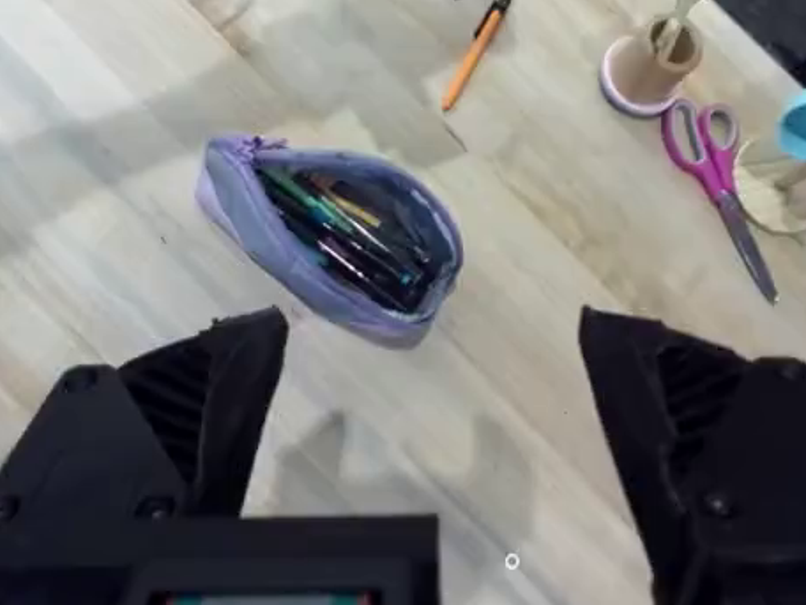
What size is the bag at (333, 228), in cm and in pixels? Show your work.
Physical span ≈ 20.8 cm
Edge pixels: (204, 164), (451, 287)
Span in pixels = sqrt((451 - 204)^2 + (287 - 164)^2) = 276 px
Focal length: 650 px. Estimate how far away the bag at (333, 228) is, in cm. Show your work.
Distance from the camera = focal length * physical span / span in pixels = 650 * 20.8 / 276 = 49.0 cm
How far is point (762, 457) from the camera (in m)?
0.12
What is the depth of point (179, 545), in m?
0.10
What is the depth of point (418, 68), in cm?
58.9
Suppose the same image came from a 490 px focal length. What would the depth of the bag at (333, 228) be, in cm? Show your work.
Distance from the camera = focal length * physical span / span in pixels = 490 * 20.8 / 276 = 36.9 cm
